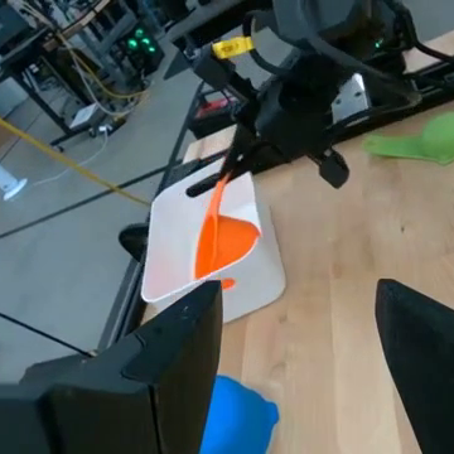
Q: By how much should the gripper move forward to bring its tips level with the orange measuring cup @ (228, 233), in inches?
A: about 12.9 in
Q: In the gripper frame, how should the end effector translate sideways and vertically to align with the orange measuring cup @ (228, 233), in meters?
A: left: 0.051 m / down: 0.102 m
